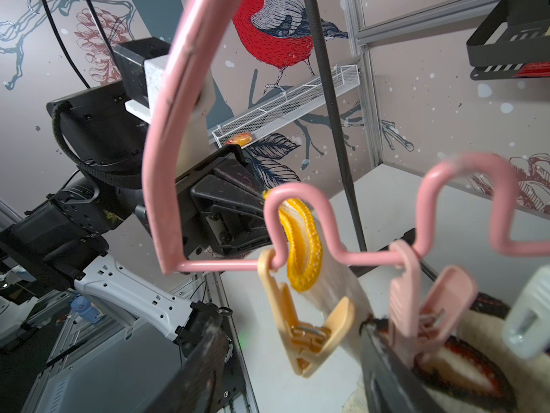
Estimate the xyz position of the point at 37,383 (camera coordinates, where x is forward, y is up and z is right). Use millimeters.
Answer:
(736, -485, -693)

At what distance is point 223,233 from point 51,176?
2.056ft

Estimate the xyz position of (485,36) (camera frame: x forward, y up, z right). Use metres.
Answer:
(0.373, 0.275, 0.365)

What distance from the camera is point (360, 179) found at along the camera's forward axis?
0.857 meters

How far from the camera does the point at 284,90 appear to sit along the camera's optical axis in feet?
2.334

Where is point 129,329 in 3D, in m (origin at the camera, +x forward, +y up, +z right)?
(0.750, -0.354, -0.447)

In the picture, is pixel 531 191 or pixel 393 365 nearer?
pixel 393 365

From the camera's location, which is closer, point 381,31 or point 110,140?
point 110,140

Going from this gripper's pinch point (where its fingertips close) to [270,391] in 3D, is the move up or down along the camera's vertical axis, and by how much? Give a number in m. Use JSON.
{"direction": "down", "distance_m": 0.286}

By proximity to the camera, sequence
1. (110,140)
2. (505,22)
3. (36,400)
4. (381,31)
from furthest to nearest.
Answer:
(36,400)
(381,31)
(505,22)
(110,140)

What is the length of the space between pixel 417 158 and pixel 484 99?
0.260m

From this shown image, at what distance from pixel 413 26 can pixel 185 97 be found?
0.709 metres

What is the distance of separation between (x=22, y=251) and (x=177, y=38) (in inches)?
18.55

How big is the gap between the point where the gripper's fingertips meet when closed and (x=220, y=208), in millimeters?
102

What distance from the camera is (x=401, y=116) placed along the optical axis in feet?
2.466

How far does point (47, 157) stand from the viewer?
56.7cm

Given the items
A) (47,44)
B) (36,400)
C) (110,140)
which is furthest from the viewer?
(36,400)

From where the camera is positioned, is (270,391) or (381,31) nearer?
(270,391)

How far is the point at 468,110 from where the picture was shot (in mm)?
564

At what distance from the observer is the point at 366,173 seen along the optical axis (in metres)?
0.951

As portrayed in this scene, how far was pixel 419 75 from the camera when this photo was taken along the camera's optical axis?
2.077 ft

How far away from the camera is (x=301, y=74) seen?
2.345ft

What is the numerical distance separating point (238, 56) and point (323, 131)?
0.352 m

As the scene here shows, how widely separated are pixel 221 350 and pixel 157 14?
0.696 meters

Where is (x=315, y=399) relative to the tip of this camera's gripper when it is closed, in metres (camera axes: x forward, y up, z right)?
(0.320, -0.273, 0.066)

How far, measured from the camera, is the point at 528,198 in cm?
52.2

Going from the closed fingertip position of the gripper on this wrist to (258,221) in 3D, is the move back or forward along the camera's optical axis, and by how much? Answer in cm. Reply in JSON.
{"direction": "forward", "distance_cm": 9.2}
